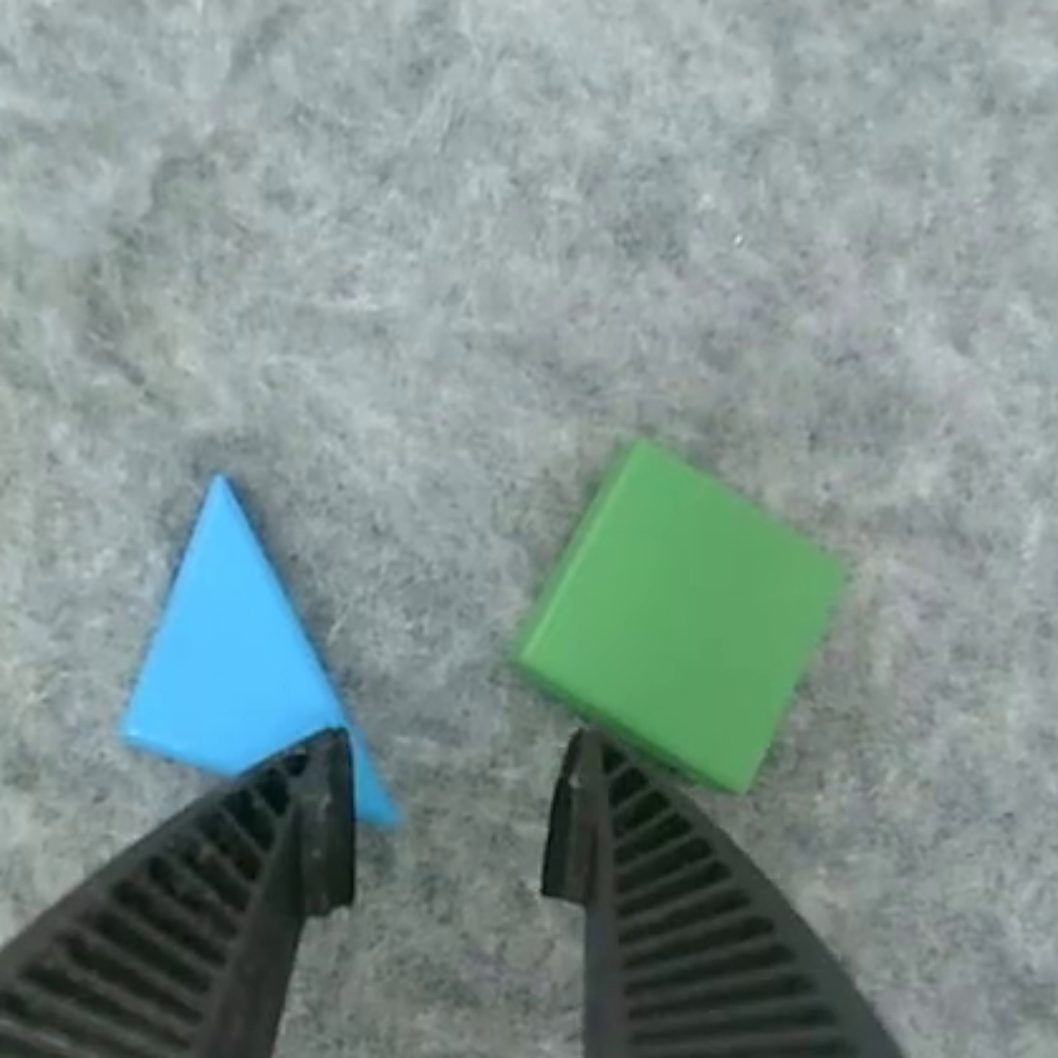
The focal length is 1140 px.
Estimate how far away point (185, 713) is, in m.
0.136
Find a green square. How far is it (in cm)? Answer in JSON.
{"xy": [677, 622], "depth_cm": 15.0}
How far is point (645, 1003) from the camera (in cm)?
9.2
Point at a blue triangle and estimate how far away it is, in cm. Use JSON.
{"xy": [231, 688], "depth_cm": 13.7}
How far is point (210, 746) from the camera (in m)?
0.136
